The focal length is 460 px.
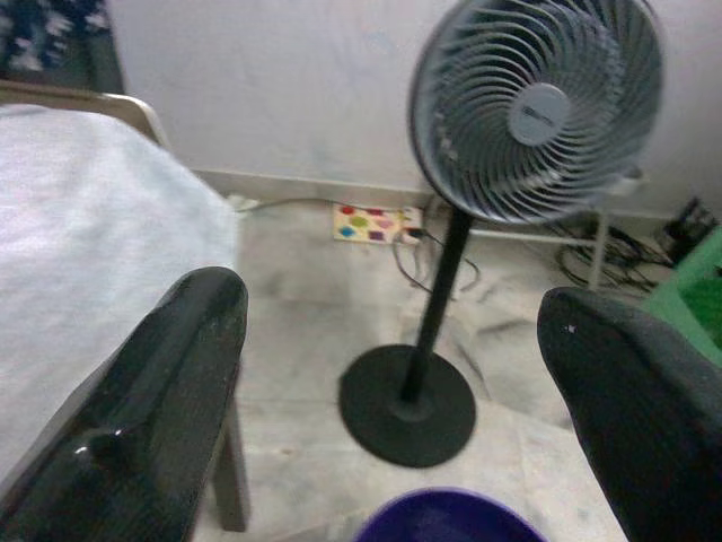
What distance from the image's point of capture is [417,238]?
1.386 meters

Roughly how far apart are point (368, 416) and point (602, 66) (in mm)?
706

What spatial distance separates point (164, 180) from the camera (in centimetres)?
24.5

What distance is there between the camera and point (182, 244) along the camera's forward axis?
234 mm

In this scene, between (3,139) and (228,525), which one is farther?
(228,525)

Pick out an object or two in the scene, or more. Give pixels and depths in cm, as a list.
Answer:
- white power strip (377, 223): 142.7 cm
- grey pedestal fan (531, 108): 46.3 cm
- pale marble floor (292, 328): 107.0 cm

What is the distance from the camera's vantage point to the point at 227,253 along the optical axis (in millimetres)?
273

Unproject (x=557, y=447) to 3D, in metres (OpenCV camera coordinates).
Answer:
(0.400, 0.357, 0.937)

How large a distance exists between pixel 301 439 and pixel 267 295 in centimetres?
39.0

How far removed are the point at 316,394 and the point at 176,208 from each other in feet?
2.499

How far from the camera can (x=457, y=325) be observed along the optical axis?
1.148 meters

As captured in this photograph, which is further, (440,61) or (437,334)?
(437,334)

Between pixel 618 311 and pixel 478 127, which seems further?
pixel 478 127

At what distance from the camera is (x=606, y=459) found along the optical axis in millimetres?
76

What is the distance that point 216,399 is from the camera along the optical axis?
0.083 meters

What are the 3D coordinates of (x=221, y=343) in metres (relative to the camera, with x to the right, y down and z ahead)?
(-0.026, 0.013, 0.084)

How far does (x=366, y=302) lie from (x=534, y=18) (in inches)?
32.18

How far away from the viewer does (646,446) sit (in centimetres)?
6.6
